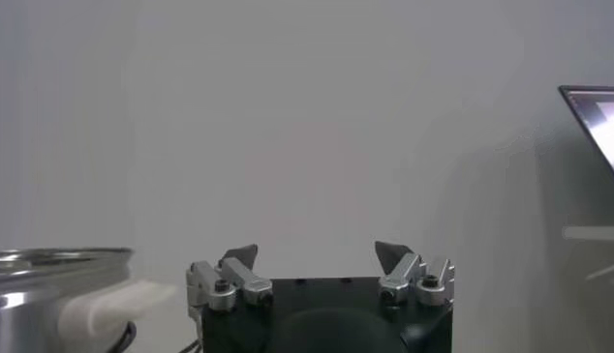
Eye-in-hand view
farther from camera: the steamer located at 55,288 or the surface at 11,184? The surface at 11,184 is deeper.
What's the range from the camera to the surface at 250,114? Close to 59.9 cm.
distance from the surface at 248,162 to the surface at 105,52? Approximately 33.3 cm.
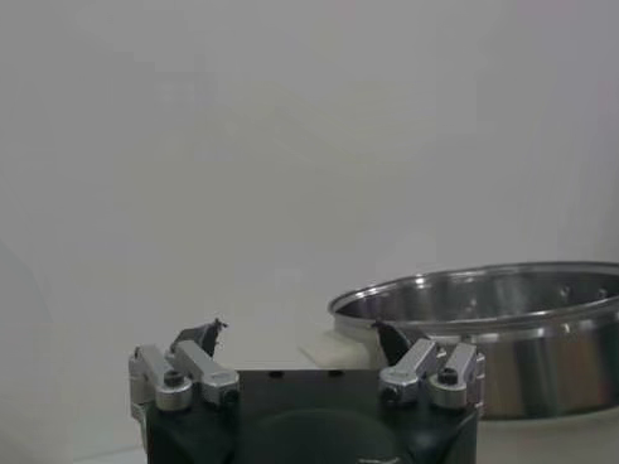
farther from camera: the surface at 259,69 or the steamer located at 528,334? The surface at 259,69 is deeper.
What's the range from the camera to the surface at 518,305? Close to 52.9 cm.
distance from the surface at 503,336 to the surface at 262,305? Approximately 47.6 cm.
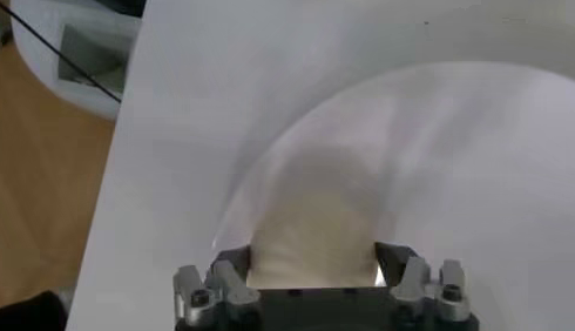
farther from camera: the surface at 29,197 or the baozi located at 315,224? The surface at 29,197 is deeper.
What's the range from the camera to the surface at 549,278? Close to 22.7 cm.
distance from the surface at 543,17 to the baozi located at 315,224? Approximately 20.2 cm.
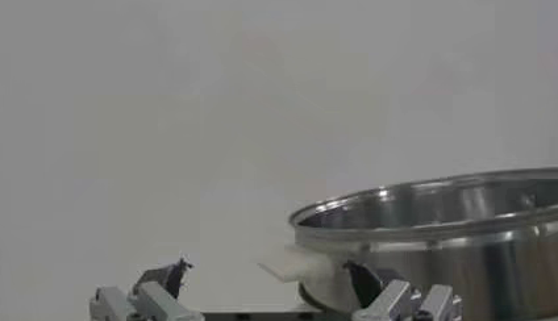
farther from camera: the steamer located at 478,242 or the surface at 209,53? The surface at 209,53 is deeper.
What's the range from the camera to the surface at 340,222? Close to 52.2 cm.
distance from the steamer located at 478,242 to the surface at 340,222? Approximately 22.4 cm.
